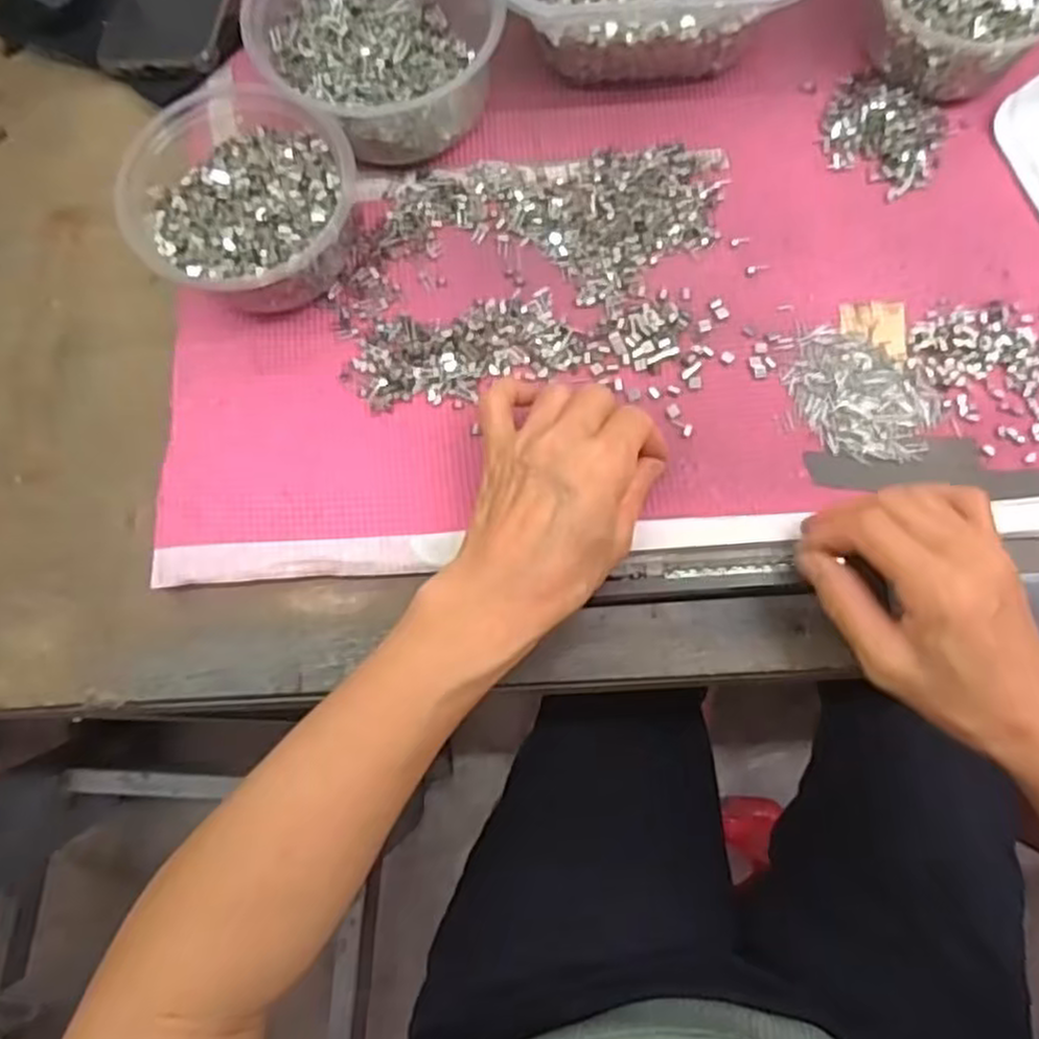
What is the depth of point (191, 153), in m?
0.391
